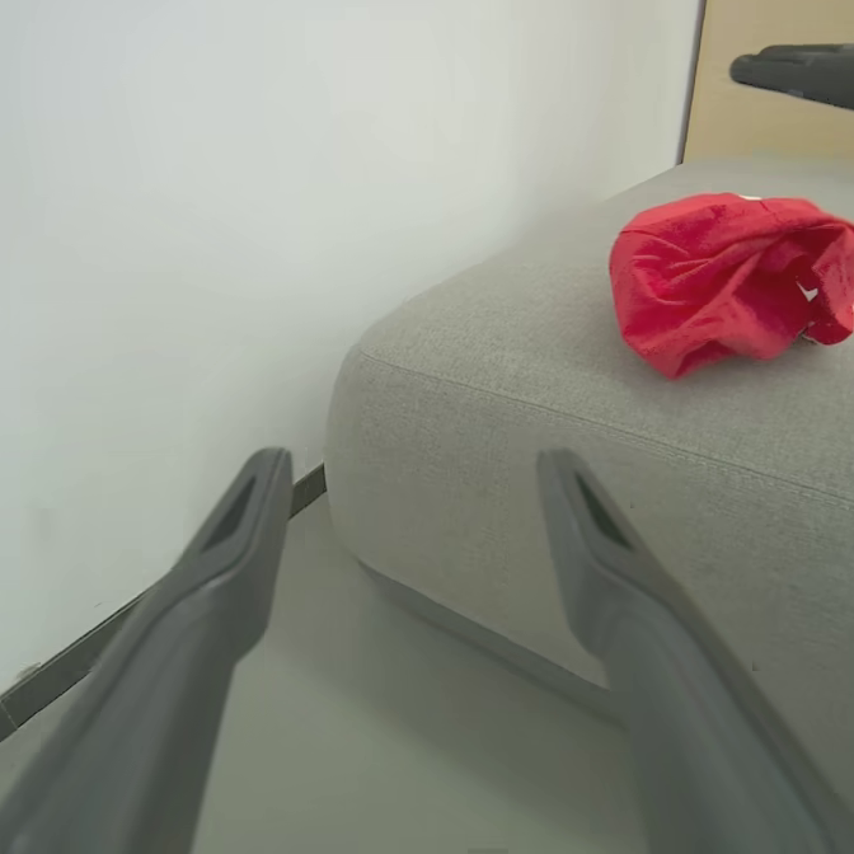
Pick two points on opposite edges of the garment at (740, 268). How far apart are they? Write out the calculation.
Actual size ≈ 10.8 cm
Edge pixels: (724, 194), (760, 359)
Size in the image = √((760 - 724)² + (359 - 194)²) = 169 px
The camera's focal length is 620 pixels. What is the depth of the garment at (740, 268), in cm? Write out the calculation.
Distance from the camera = focal length · actual size / size in the image = 620 · 10.8 / 169 = 39.6 cm
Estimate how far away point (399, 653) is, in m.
0.645
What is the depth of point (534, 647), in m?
0.490
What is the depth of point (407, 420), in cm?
49.8
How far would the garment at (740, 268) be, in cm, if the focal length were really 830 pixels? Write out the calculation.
Distance from the camera = focal length · actual size / size in the image = 830 · 10.8 / 169 = 53.0 cm
